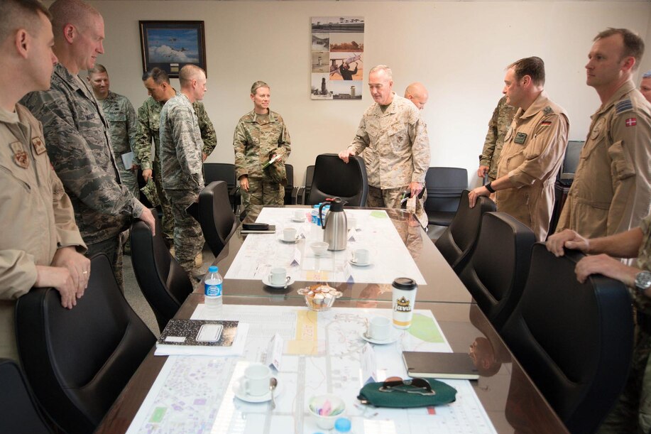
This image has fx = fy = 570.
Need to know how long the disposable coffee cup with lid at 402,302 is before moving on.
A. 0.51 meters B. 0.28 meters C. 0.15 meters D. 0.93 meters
C.
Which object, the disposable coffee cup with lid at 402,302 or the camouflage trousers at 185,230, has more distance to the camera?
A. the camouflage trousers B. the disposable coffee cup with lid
A.
